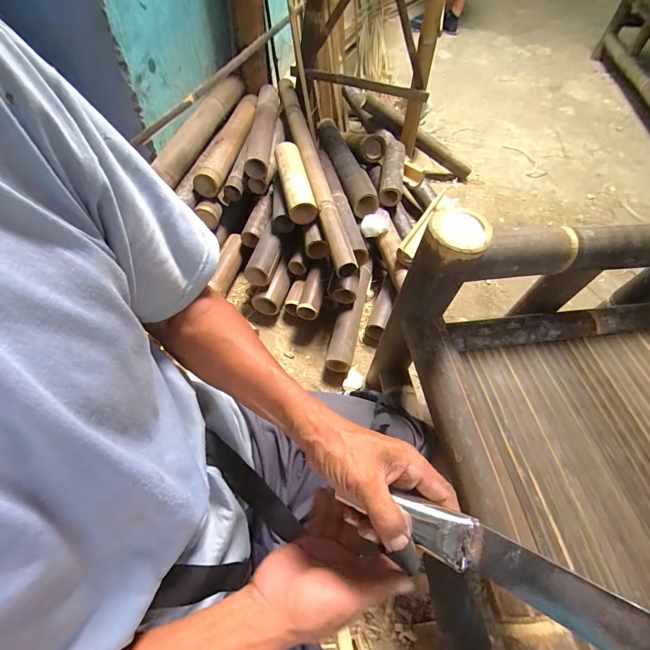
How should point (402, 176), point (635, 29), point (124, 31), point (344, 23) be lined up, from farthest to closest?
point (635, 29) → point (344, 23) → point (402, 176) → point (124, 31)

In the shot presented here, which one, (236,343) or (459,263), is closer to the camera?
(236,343)

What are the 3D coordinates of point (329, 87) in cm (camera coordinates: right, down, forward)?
(1.6, -85.4, 119.1)

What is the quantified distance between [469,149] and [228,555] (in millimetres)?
1689

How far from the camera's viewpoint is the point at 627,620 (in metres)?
0.198

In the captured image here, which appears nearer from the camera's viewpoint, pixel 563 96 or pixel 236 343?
pixel 236 343

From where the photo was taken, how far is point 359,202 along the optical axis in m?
0.905

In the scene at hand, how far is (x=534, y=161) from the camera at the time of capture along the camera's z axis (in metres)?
1.395

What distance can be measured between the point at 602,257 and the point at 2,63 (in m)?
0.615

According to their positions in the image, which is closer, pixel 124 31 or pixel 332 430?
pixel 332 430

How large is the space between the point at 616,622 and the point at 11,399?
0.353m

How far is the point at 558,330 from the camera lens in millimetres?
514

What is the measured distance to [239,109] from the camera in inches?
40.31

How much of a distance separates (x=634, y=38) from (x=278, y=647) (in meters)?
2.667

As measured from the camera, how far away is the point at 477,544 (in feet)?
0.808

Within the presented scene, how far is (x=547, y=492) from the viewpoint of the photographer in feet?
1.327

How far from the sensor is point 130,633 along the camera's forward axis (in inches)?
9.96

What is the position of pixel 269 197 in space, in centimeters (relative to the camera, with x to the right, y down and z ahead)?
(-16.2, -37.1, 96.4)

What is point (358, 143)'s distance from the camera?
3.374ft

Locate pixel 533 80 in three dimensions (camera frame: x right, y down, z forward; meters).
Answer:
(1.109, -1.302, 1.764)

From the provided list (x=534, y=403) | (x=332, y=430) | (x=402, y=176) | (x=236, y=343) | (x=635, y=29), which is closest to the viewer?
(x=332, y=430)

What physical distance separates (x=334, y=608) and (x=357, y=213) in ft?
2.807

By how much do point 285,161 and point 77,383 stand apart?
0.813 m
